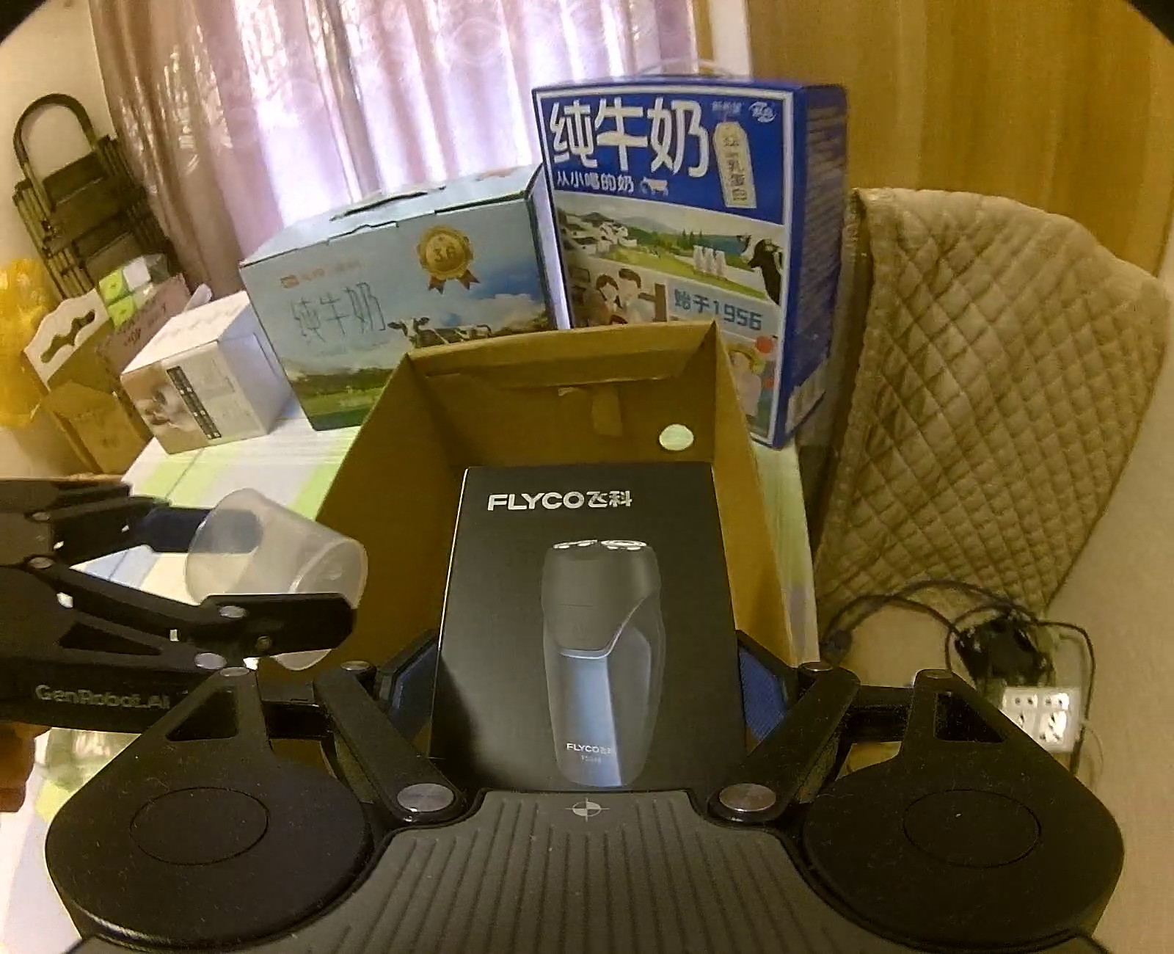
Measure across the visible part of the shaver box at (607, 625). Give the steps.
Physical size: about 6.9 cm
Opposite edges: (442, 619), (734, 631)
Apparent size = sqrt((734 - 442)^2 + (631 - 619)^2) = 292 px
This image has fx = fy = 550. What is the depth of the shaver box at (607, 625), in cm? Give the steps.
Distance = focal length * physical size / apparent size = 550 * 6.9 / 292 = 13.0 cm
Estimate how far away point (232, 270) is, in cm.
140.0
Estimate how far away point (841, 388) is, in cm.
48.8
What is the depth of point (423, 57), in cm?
93.4
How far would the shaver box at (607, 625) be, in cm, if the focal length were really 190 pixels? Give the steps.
Distance = focal length * physical size / apparent size = 190 * 6.9 / 292 = 4.5 cm
